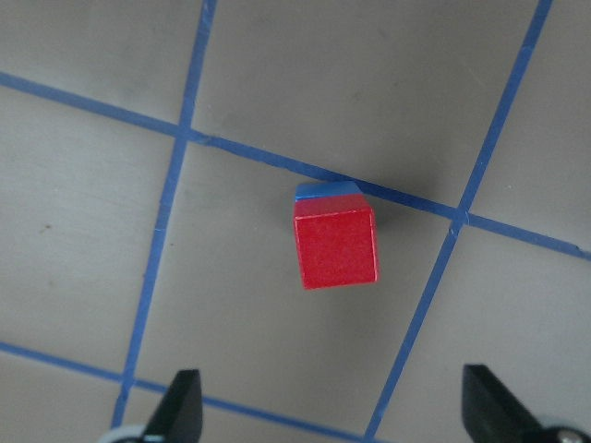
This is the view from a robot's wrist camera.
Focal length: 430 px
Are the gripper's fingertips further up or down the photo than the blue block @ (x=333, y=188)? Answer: The gripper's fingertips are further down in the photo.
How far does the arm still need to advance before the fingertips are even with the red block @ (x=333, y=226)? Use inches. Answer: 4.1 in in the pointing direction.
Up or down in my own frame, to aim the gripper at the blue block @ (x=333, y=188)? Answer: You'd move up.
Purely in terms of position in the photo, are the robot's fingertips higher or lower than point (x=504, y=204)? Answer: In the photo, the robot's fingertips appear lower than point (x=504, y=204).
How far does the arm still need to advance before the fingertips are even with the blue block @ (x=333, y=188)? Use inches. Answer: 6.6 in in the pointing direction.
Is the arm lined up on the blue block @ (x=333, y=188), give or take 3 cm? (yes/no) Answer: No.
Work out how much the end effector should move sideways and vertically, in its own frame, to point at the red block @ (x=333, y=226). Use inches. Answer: You'd move 0.4 in right and 1.8 in up.
